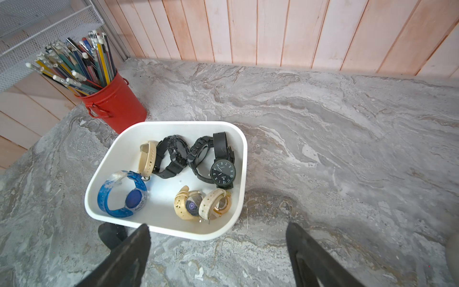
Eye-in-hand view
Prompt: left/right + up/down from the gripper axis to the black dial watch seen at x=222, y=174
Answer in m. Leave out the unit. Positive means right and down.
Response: (0.002, 0.071)

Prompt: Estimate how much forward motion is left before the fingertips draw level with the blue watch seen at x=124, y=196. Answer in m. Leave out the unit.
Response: 0.152

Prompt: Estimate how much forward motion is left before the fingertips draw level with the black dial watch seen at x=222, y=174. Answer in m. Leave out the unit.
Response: 0.147

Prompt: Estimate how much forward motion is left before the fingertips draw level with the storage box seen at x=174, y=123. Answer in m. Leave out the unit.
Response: 0.227

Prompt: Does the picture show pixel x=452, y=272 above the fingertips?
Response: no

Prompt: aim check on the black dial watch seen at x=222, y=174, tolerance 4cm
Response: no

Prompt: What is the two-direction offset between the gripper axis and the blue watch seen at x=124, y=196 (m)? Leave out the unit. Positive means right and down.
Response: (-0.173, 0.122)

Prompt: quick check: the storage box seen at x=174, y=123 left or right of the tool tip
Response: left

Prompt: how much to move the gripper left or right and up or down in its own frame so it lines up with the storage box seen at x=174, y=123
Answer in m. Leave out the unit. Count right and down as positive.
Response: (-0.090, 0.021)

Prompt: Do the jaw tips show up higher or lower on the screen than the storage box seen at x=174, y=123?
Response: lower

